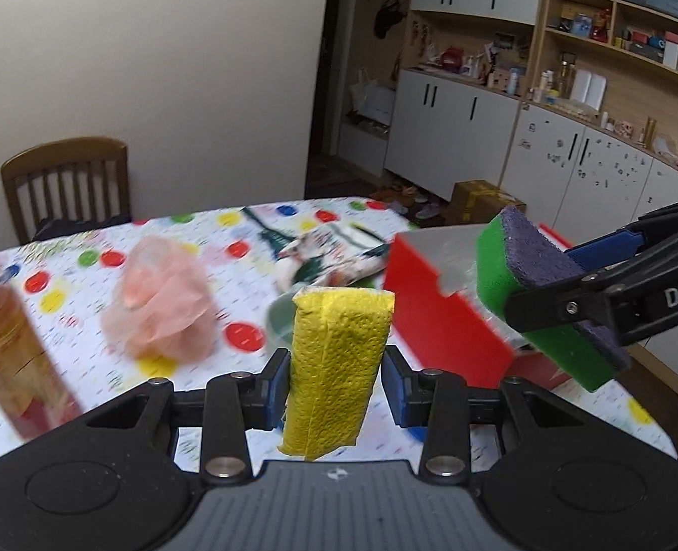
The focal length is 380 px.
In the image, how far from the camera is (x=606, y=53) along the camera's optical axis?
1.33 meters

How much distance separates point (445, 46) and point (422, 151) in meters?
0.85

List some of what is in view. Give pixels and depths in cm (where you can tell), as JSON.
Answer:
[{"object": "green sponge", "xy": [494, 265]}, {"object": "dark doorway", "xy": [328, 57]}, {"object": "yellow sponge", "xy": [337, 369], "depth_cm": 12.5}, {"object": "pink bag", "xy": [164, 308], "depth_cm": 30.1}, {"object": "table", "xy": [89, 384], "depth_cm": 29.7}, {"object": "white cabinets", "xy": [591, 158], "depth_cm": 147.1}]

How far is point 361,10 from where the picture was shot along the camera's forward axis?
2.48m

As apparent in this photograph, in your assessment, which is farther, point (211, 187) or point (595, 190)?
point (595, 190)

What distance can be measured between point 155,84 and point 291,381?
3.790 ft

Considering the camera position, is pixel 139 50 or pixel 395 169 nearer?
pixel 139 50

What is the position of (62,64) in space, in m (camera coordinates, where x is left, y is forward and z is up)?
(0.790, 0.724, 0.596)

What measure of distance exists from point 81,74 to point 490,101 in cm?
197.7

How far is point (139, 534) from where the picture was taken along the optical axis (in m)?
0.04

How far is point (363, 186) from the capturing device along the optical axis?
9.239 ft

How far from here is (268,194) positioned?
1.41m

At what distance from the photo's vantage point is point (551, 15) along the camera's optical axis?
4.655ft

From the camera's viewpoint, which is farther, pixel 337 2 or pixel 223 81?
pixel 337 2

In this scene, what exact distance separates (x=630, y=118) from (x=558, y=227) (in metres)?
0.77

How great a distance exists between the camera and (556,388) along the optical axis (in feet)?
1.21

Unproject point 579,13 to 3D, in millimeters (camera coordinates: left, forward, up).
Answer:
(-1337, 1365, 1428)

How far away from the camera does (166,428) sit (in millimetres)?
73
